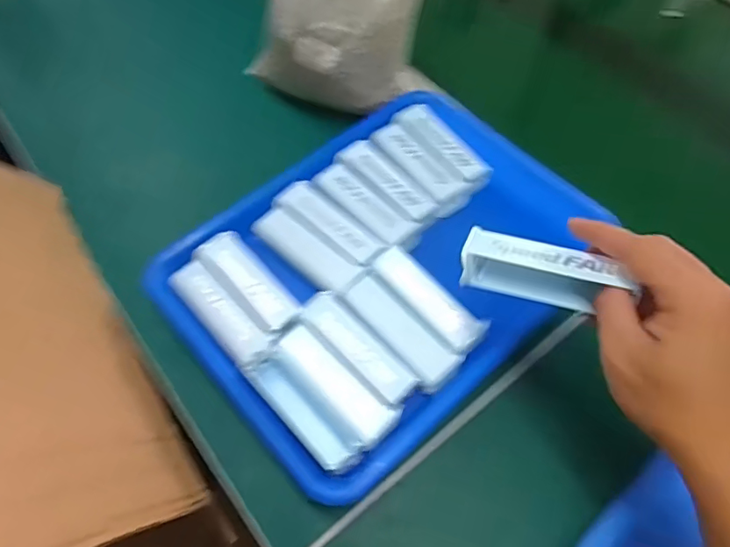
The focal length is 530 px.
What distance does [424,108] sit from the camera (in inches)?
20.61

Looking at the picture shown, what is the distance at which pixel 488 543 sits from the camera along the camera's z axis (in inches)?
13.91

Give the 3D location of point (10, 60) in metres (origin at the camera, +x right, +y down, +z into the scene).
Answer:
(-0.401, -0.242, 0.600)

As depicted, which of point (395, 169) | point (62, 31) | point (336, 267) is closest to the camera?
point (336, 267)

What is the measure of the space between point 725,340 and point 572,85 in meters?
0.709

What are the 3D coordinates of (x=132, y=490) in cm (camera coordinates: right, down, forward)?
(-16.2, 15.1, 36.9)

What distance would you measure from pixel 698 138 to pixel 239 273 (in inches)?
28.80

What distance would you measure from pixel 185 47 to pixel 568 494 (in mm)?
659

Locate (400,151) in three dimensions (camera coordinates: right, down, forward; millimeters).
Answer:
(33, -114, 493)

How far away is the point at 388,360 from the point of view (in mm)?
394

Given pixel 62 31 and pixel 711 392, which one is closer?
pixel 711 392

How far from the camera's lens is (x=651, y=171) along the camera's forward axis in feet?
2.672

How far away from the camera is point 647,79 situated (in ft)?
2.642

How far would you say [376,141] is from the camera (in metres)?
0.498

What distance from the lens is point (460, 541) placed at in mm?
356

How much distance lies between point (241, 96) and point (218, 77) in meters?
0.038

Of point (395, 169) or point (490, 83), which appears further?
point (490, 83)

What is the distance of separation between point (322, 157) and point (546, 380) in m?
0.271

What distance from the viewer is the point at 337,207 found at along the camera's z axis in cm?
46.1

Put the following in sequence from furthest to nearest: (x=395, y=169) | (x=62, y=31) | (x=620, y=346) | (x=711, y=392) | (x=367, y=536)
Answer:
(x=62, y=31) > (x=395, y=169) > (x=367, y=536) > (x=620, y=346) > (x=711, y=392)

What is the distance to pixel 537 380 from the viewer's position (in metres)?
0.409

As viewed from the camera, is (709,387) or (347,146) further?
(347,146)

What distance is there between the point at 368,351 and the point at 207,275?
14.4 cm
